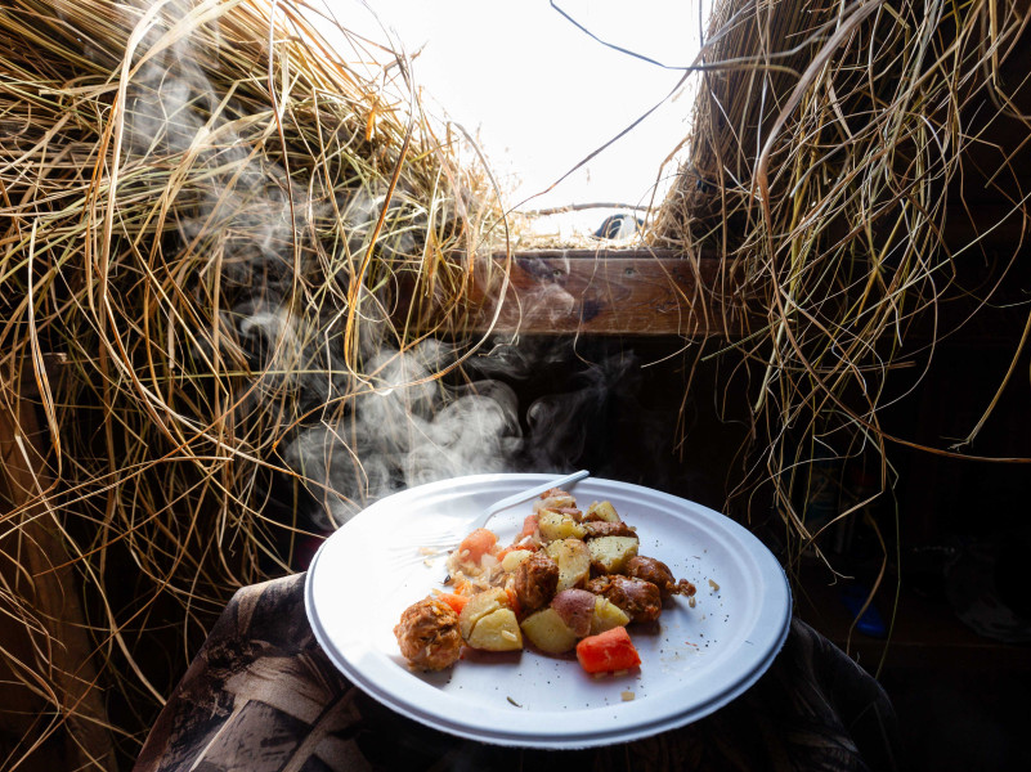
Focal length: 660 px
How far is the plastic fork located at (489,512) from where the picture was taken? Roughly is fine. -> 43 cm
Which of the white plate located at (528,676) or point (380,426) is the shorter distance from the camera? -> the white plate located at (528,676)
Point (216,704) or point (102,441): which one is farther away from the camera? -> point (102,441)
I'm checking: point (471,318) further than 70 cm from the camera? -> no
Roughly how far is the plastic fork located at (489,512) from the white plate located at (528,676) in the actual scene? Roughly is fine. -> 13 cm
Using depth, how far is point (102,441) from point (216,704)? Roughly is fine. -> 24 cm
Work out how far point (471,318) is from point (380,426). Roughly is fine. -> 12 cm
